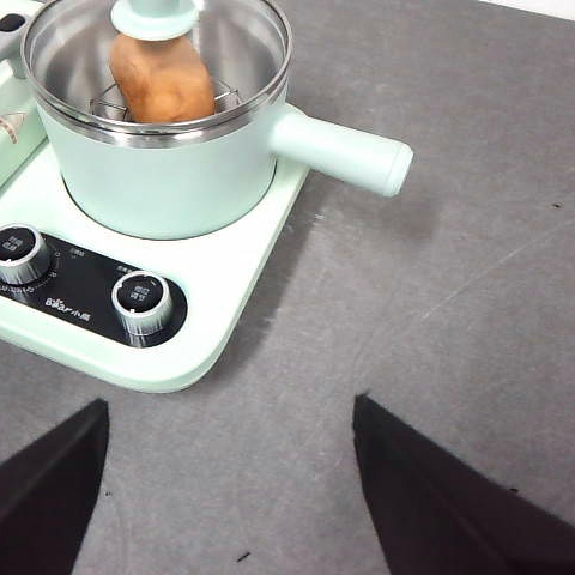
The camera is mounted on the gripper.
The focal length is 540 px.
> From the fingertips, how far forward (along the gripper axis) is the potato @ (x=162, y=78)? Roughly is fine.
approximately 23 centimeters
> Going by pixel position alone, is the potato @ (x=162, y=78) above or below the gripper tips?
above
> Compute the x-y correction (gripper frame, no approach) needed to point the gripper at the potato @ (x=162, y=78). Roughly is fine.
left by 4 centimeters, then up by 7 centimeters
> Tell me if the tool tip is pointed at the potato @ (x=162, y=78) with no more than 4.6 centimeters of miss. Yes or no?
no
